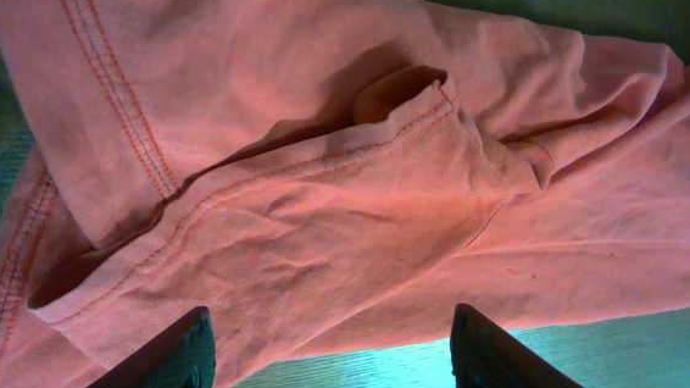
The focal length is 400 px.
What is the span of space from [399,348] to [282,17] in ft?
0.603

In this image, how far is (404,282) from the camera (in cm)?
19.8

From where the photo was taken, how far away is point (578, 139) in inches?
7.71

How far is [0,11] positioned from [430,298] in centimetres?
21.4

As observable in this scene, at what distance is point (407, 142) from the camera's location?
0.151 metres

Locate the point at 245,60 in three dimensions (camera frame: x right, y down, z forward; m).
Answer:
(-0.035, -0.047, 0.137)

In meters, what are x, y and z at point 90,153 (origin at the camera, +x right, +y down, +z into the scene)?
(-0.084, -0.014, 0.128)

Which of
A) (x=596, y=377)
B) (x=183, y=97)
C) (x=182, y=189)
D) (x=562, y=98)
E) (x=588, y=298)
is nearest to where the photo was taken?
(x=183, y=97)

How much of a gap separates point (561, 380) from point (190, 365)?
6.8 cm

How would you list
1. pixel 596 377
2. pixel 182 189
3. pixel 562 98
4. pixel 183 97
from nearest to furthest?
pixel 183 97
pixel 182 189
pixel 562 98
pixel 596 377

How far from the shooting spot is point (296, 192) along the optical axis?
0.546 feet

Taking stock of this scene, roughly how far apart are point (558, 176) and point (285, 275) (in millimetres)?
158

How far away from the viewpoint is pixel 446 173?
168 millimetres

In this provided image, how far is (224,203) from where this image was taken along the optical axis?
164mm

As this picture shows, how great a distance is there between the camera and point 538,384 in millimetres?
60

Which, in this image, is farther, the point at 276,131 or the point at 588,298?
the point at 588,298

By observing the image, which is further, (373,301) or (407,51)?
(373,301)

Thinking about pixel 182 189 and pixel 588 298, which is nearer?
pixel 182 189

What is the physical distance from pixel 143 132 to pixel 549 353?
11.25 inches

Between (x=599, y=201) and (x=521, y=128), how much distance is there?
0.353ft

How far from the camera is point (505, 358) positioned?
0.068 meters

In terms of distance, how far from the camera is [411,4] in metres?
0.167

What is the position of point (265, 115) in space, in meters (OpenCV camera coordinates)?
(-0.031, -0.030, 0.152)
